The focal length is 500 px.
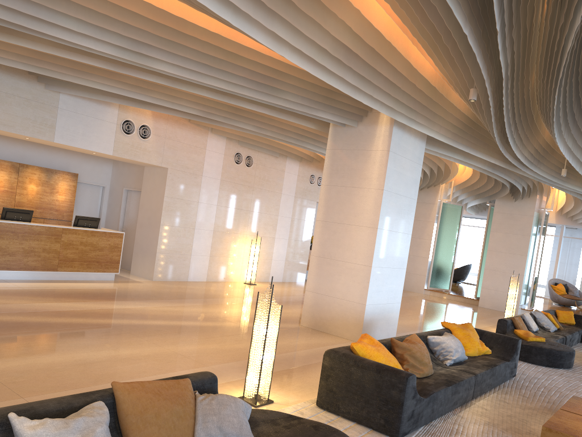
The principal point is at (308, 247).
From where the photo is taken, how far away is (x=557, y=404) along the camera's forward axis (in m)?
6.24

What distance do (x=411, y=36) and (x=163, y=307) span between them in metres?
5.82

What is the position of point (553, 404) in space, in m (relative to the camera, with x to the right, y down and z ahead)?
(3.01, 1.93, 6.20)

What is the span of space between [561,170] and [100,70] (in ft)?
30.4

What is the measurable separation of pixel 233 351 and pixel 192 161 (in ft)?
21.9

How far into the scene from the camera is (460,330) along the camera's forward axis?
7.09 meters

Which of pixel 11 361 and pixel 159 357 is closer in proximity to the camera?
pixel 11 361

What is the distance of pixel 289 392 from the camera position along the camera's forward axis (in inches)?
205

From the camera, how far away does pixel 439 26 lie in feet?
15.2

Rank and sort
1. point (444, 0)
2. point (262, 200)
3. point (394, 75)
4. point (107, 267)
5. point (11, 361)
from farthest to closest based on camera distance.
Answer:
point (262, 200) → point (107, 267) → point (394, 75) → point (11, 361) → point (444, 0)

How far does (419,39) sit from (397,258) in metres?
4.07

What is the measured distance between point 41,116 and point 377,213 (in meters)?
6.31

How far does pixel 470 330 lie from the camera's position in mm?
7225

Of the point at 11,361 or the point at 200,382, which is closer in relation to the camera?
the point at 200,382

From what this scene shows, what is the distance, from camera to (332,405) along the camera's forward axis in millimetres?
4729

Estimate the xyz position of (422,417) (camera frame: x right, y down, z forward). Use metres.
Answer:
(1.05, 1.56, 4.65)

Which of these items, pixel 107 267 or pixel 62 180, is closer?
pixel 107 267

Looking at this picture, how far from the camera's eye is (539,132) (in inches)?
347

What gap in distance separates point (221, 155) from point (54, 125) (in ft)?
13.6

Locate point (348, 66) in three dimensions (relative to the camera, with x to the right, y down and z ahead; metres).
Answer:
(0.49, -2.23, 6.20)

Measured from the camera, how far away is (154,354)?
5870 millimetres

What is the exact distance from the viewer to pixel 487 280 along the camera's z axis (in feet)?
54.0

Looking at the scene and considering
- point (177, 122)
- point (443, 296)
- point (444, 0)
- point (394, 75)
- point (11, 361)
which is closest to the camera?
point (444, 0)
